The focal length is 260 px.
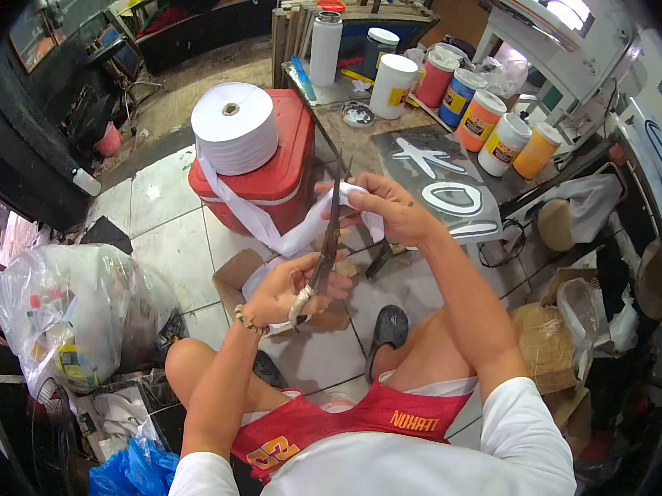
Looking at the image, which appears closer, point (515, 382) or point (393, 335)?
point (515, 382)

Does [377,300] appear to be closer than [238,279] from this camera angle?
No

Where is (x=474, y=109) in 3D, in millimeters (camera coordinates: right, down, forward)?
(371, -360, 512)

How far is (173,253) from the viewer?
2.822 ft

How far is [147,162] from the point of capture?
39.56 inches

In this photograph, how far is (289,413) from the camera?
1.399ft

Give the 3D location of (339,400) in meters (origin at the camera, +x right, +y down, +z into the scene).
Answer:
(0.024, 0.460, 0.672)

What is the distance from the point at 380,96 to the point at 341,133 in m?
0.150

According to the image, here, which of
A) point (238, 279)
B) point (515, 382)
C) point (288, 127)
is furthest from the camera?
point (288, 127)

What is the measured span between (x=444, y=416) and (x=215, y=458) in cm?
39.9

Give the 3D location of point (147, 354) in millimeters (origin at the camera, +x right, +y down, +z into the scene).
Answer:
(-627, 363, 644)

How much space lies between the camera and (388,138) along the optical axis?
0.606 m

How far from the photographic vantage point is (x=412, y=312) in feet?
2.795

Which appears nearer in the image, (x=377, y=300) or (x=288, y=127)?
(x=288, y=127)

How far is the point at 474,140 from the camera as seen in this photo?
57.2cm

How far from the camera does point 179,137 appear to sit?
1072 millimetres

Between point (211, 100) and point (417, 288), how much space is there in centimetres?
84.8

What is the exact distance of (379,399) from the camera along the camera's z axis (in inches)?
17.77

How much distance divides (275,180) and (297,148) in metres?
0.115

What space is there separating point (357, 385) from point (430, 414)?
1.340 ft

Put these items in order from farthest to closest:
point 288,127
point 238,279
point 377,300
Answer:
point 377,300 → point 288,127 → point 238,279

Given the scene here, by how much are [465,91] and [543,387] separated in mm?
839

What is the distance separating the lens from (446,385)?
0.377 metres
